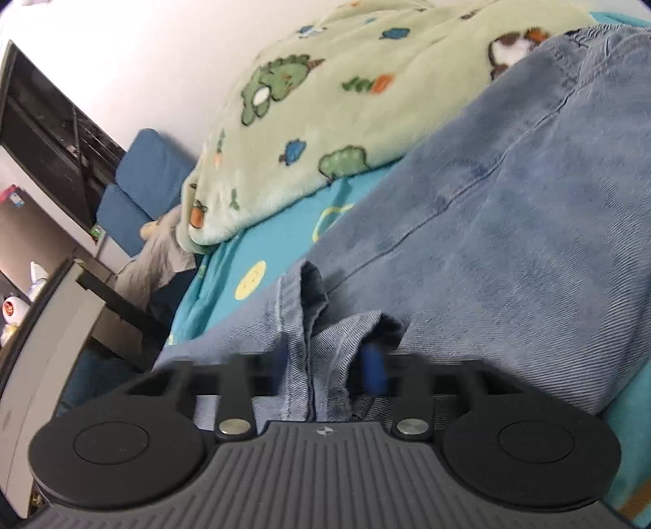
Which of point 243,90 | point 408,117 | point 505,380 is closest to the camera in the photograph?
point 505,380

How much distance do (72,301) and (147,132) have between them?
741 millimetres

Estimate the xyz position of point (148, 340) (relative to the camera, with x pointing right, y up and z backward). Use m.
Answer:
(-0.768, -0.328, -1.125)

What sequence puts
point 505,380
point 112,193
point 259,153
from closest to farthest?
point 505,380
point 259,153
point 112,193

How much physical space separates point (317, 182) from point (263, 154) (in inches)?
5.60

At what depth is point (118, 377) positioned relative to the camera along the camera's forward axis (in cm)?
107.8

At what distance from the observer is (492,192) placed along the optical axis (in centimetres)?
16.4

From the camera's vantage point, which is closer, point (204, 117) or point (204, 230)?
point (204, 230)

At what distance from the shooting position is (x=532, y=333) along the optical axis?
90mm

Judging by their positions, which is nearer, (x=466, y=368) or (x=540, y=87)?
(x=466, y=368)

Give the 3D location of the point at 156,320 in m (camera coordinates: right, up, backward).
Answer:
(-0.522, -0.172, -0.821)

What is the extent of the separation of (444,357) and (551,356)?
0.145 ft

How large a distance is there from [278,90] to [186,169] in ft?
2.541

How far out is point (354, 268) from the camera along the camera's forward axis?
220mm

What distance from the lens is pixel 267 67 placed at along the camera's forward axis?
1.696 ft

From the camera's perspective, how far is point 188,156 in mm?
1120

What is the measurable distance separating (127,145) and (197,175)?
0.738m

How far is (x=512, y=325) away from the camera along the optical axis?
10.0 centimetres

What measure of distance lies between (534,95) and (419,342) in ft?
0.674

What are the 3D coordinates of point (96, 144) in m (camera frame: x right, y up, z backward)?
(-1.206, 0.629, -1.159)

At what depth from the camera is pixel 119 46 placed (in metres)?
0.760

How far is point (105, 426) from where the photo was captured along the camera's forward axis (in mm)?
45

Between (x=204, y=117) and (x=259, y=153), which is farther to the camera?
(x=204, y=117)
